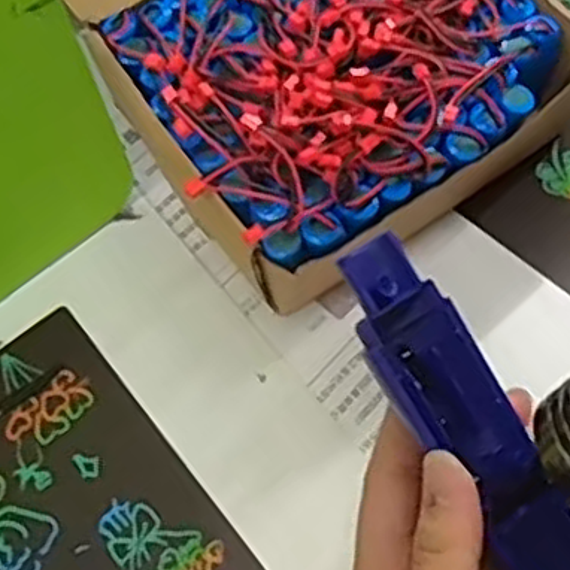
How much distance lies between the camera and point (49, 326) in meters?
0.378

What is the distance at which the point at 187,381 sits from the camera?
0.368 meters

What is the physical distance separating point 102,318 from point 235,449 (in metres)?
0.077

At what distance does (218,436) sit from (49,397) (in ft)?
0.222

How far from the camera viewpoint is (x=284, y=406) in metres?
0.363

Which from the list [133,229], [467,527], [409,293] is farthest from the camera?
[133,229]

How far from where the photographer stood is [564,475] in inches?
10.40

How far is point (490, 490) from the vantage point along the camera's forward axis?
30.8 centimetres

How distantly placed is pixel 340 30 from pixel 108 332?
15.2 centimetres

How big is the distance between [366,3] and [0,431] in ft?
0.722

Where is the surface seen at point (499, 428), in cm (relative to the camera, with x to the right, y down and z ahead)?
(7.0, 4.7, 30.6)

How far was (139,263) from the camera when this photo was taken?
1.274 ft

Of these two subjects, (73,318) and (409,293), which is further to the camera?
(73,318)

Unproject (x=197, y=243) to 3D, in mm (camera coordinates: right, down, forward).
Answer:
(-37, -18, 393)

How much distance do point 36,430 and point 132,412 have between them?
3.6 centimetres

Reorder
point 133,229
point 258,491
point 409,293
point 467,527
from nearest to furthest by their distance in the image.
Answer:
point 467,527, point 409,293, point 258,491, point 133,229

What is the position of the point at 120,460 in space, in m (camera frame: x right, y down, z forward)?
(-0.062, 0.065, 0.356)

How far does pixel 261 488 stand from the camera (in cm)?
35.0

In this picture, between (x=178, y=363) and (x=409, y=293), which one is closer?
(x=409, y=293)

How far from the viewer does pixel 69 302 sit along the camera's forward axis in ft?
1.248

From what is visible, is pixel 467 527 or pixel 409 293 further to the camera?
pixel 409 293

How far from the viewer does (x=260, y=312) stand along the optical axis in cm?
37.9

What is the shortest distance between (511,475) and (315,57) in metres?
0.169
